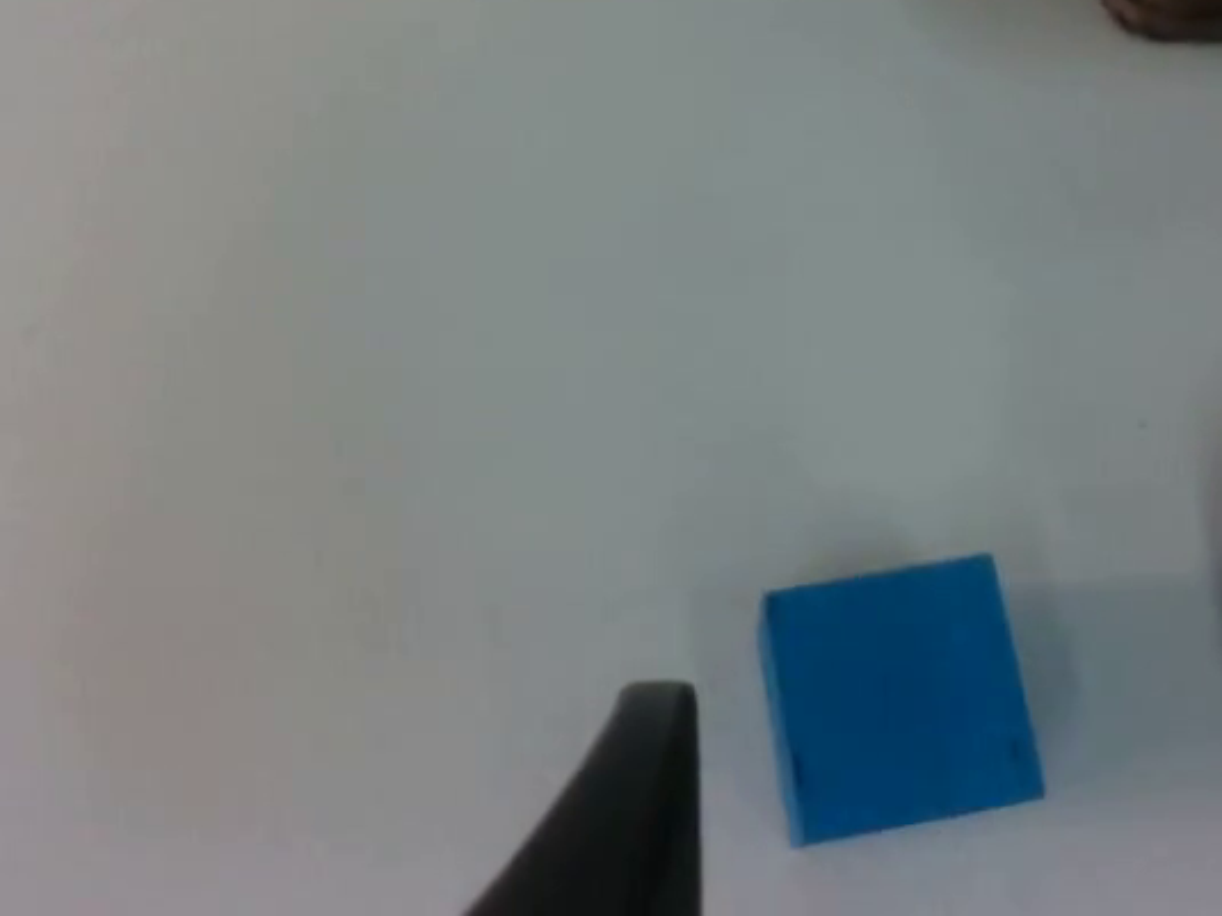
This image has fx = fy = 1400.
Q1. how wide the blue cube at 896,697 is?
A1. 0.050 m

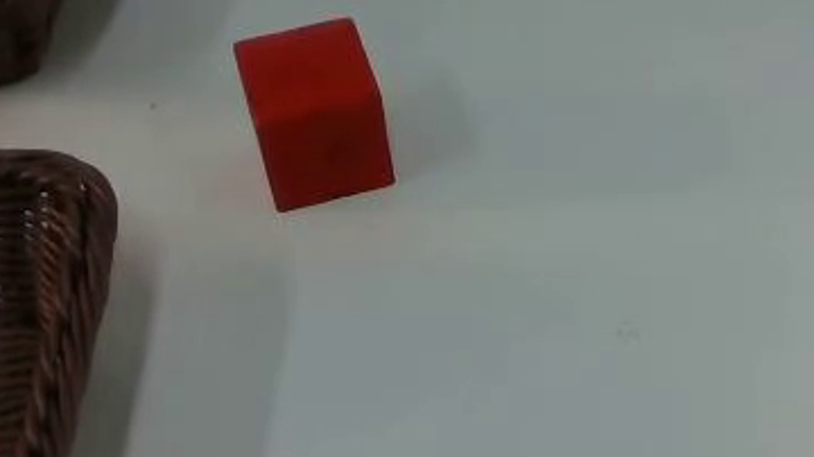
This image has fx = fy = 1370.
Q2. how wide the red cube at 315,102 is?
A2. 0.048 m

